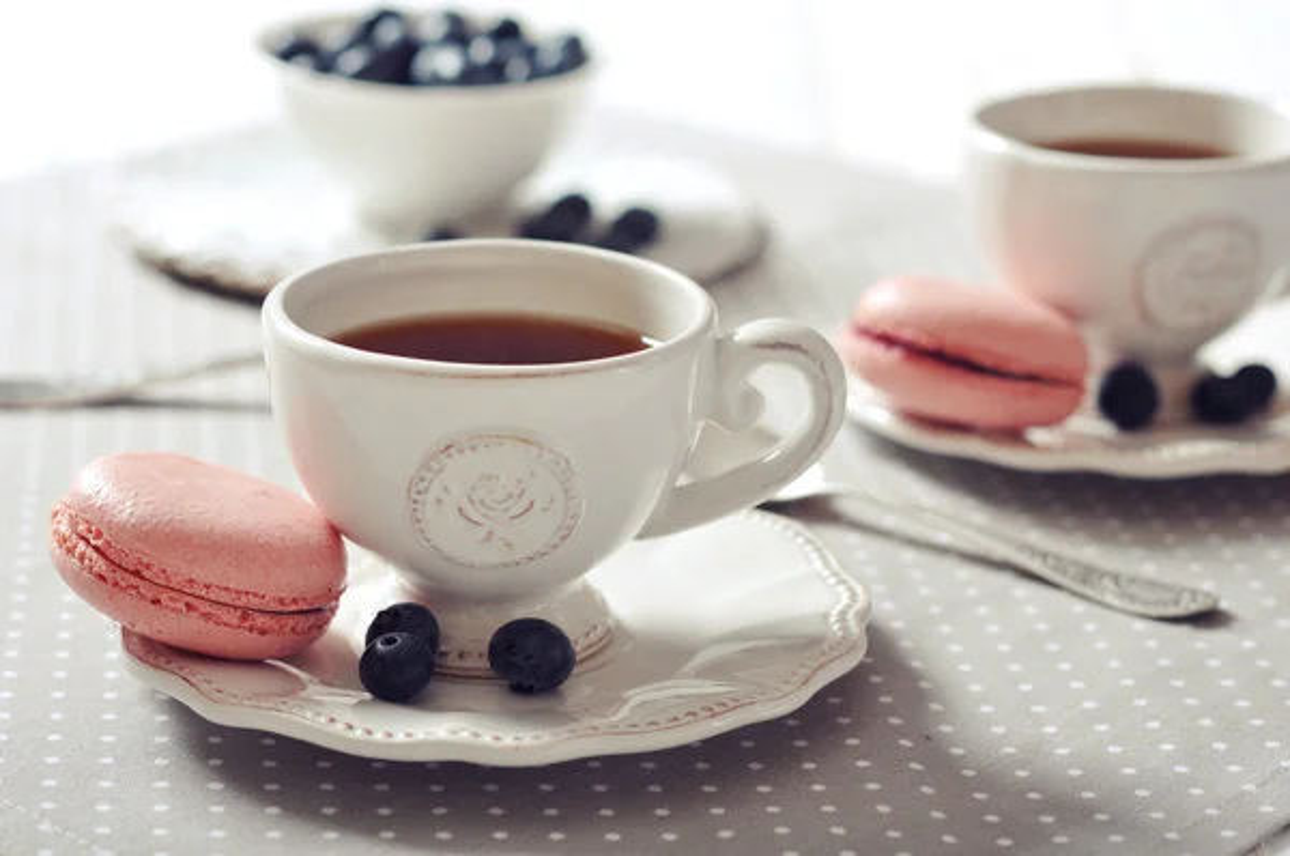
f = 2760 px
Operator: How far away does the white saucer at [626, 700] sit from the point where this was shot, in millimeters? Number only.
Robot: 523
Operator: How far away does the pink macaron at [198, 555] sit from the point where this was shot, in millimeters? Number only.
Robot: 516
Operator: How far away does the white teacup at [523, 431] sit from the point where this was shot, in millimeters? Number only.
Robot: 517
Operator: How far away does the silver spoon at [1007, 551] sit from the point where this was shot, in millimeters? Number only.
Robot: 604
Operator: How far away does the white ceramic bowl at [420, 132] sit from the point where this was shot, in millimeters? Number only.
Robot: 799
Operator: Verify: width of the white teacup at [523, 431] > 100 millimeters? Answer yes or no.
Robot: No.
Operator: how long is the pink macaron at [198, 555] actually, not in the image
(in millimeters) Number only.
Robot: 56
